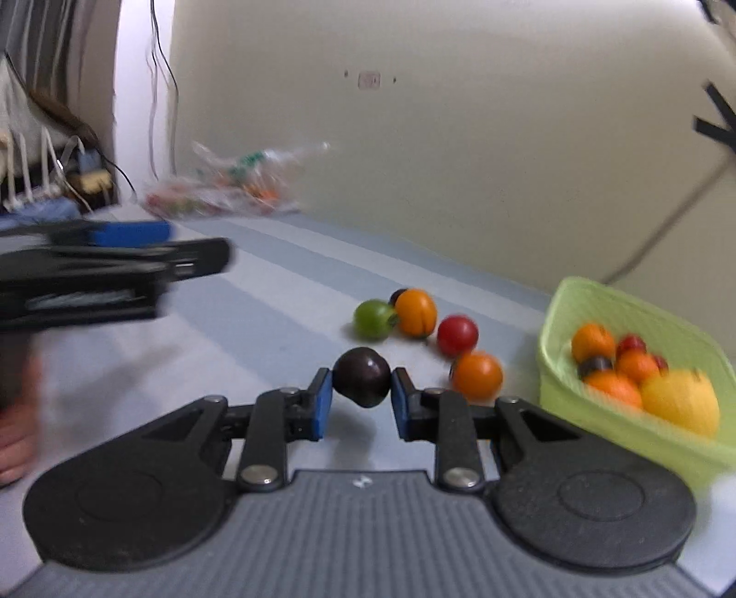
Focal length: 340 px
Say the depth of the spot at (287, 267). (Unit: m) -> 0.34 m
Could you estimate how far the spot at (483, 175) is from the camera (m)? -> 0.37 m
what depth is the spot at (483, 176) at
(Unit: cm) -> 37 cm
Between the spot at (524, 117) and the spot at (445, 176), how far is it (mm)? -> 126 mm
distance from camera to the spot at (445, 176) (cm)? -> 40 cm
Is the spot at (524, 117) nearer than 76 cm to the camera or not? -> Yes
